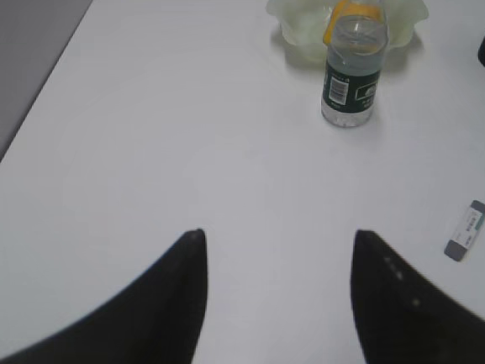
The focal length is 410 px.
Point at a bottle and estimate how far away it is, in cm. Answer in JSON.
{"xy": [359, 37], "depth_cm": 39.4}
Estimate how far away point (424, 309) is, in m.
0.078
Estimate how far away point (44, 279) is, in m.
0.360
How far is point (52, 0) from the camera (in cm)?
55.2
